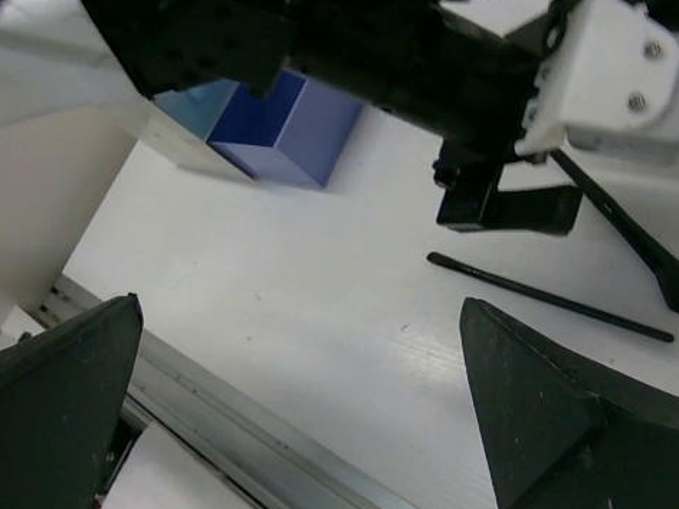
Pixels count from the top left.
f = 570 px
The depth at the spot at (371, 97) is 10.2 inches.
In this image, the depth of the spot at (265, 242) is roughly 22.4 inches.
The spot at (371, 97) and the spot at (265, 242) sit about 12.9 inches from each other.
Relative to the camera, the spot at (673, 380) sits at a depth of 12.8 inches.
When the spot at (547, 311) and the spot at (330, 334) are compared by distance to the camera, the closer is the spot at (547, 311).
The z-distance from the camera to the spot at (327, 407) is 17.7 inches.
